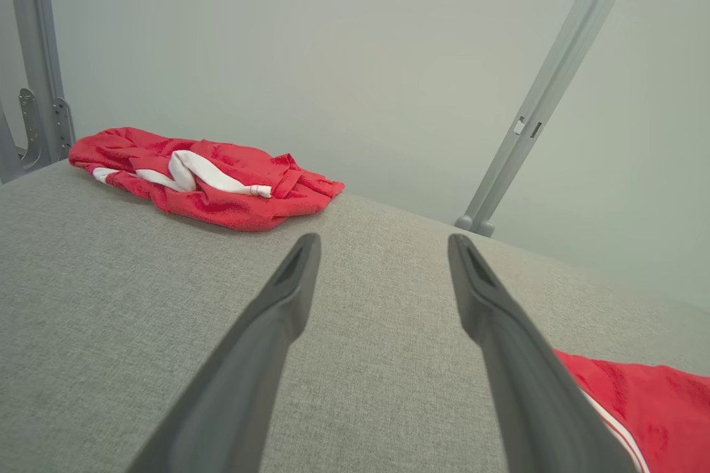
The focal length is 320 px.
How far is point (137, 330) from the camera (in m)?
0.191
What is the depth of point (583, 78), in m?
0.610
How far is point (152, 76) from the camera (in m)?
0.617
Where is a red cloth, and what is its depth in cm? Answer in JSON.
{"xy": [127, 150], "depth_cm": 31.1}
